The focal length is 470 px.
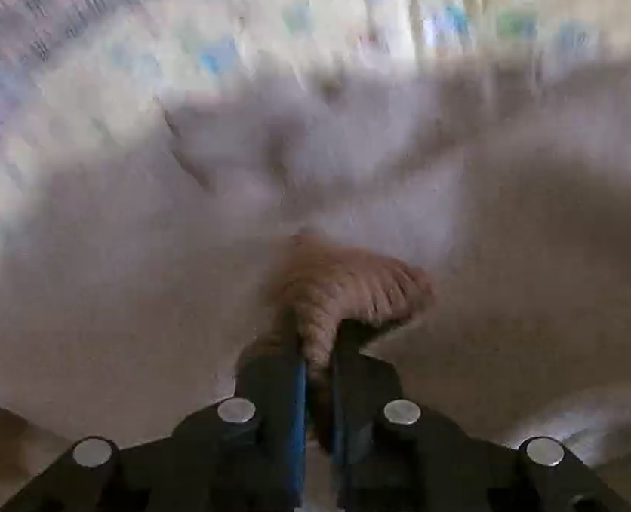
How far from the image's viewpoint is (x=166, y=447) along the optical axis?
2.87 inches

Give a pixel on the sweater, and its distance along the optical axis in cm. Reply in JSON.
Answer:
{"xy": [545, 232], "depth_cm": 14.5}

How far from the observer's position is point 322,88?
9.62 inches

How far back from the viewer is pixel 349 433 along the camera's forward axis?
7.8cm

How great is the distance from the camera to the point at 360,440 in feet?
0.254

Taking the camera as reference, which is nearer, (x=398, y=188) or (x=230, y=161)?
(x=398, y=188)

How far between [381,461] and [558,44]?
0.223 meters

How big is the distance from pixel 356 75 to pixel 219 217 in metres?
0.111

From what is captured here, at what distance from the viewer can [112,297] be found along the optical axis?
24.4cm

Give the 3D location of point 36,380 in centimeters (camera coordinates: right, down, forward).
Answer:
(-16.1, 7.7, 23.0)

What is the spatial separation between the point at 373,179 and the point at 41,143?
41.6 cm

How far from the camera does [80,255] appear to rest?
0.921 ft

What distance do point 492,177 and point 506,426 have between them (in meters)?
0.096

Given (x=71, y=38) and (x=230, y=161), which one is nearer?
(x=230, y=161)

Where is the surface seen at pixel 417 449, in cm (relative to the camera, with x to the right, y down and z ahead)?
(1.7, 3.2, 7.2)

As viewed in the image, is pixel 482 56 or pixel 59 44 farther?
pixel 59 44

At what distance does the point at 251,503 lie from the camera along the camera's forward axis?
6.9 centimetres

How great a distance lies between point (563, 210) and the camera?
142 mm
